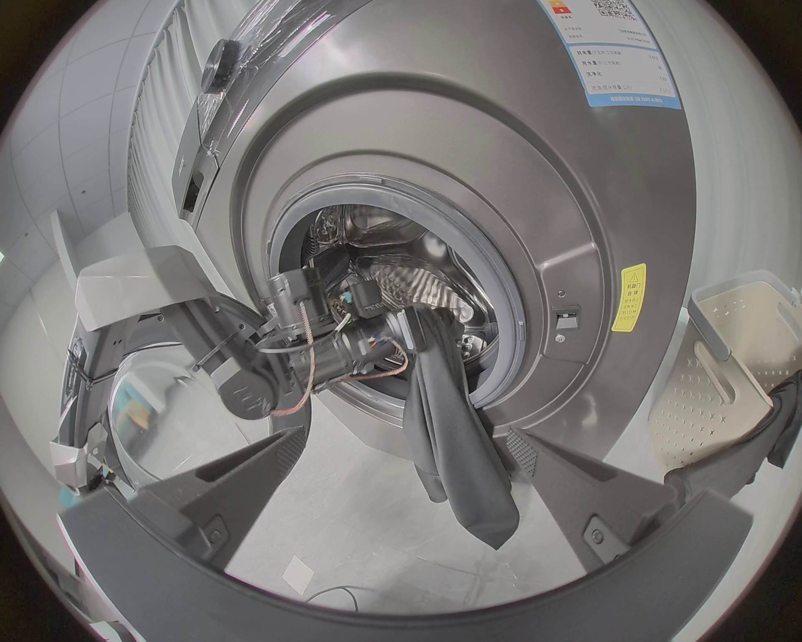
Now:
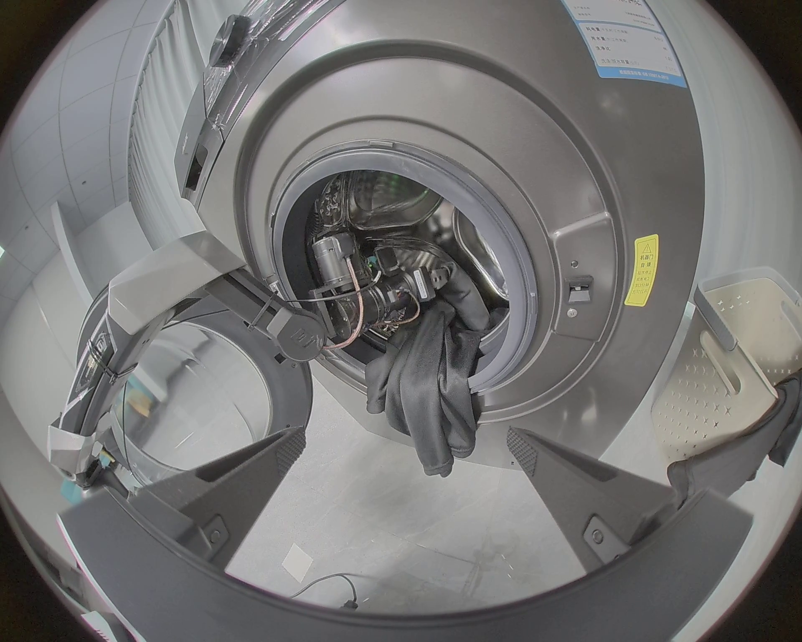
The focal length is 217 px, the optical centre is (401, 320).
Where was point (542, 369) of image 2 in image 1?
[533, 390]
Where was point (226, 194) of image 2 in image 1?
[223, 218]
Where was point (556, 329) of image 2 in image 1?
[545, 353]
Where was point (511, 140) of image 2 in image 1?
[498, 175]
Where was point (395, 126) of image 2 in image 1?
[383, 161]
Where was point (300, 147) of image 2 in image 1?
[293, 178]
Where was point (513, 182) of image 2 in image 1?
[500, 216]
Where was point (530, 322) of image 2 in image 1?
[519, 347]
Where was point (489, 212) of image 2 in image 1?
[476, 246]
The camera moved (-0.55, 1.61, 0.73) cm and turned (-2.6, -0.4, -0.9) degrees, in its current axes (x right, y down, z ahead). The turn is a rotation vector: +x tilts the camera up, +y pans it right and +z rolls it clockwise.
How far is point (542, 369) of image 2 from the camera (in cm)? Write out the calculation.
Same point in image 1: (533, 390)
Lens distortion: too large to triangulate
Estimated depth ≈ 19.7 cm
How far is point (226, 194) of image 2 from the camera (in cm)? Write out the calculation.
Same point in image 1: (223, 218)
Lens distortion: too large to triangulate
Estimated depth ≈ 21.3 cm
